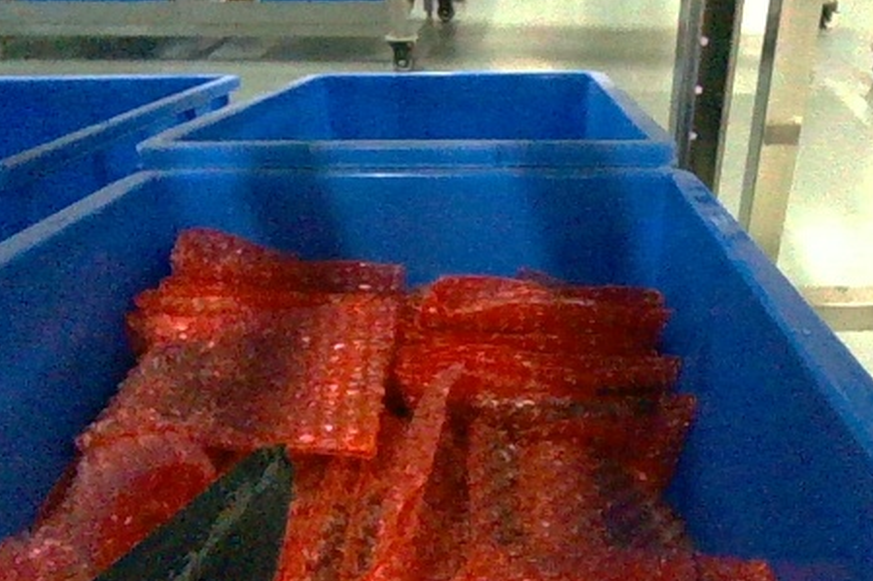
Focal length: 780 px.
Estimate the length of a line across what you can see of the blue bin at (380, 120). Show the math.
Real size ≈ 35.2 cm
Edges: (193, 120), (654, 120)
Size in pixels = 654 - 193 = 461 px
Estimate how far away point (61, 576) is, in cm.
25.7
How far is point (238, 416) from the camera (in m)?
0.36
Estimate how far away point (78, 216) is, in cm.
39.5
